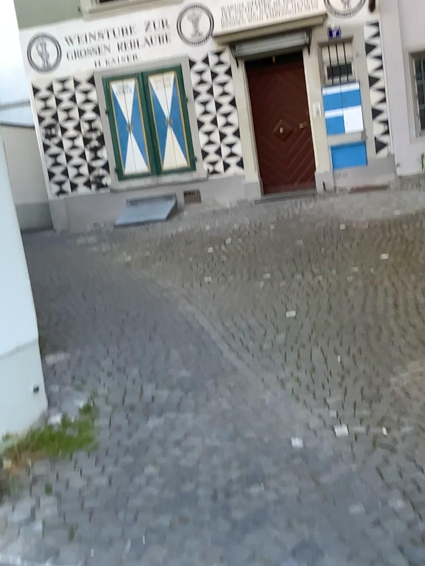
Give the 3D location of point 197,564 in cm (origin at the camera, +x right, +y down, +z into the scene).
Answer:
(-4, 84, 198)

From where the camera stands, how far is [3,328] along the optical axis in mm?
2878

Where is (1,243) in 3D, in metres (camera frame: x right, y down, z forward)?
(-0.95, -0.18, 2.90)

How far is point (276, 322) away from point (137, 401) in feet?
5.16

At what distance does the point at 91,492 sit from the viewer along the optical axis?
95.4 inches

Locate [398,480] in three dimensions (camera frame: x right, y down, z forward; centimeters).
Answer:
(65, 69, 230)

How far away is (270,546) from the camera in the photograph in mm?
2059

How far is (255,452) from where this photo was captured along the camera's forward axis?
2.65 m

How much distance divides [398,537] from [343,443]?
581 millimetres

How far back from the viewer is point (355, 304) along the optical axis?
4.57 metres

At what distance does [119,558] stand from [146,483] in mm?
465

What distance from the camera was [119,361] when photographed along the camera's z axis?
3867 mm

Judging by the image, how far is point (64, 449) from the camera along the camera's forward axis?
278cm

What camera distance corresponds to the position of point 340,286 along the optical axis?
487 centimetres

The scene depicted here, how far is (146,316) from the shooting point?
15.2 ft
